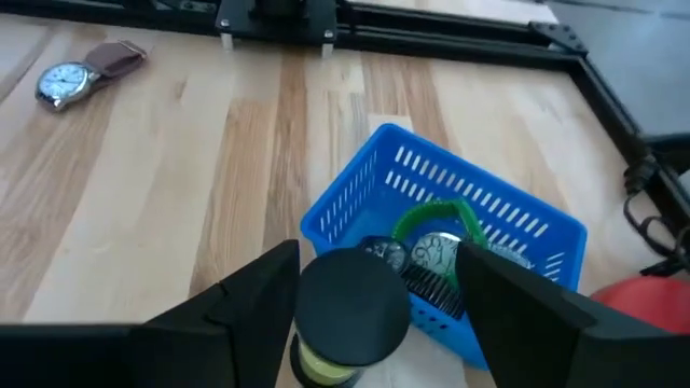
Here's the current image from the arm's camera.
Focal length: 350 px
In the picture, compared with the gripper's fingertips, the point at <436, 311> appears lower.
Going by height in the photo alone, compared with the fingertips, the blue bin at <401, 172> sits higher.
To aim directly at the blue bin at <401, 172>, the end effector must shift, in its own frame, down.
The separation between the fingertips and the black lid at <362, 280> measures 1.1 in.
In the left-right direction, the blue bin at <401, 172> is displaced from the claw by 1.3 in to the right.
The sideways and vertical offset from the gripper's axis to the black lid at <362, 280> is 0.2 in to the left and 0.8 in down.
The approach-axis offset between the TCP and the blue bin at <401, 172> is 6.5 in.
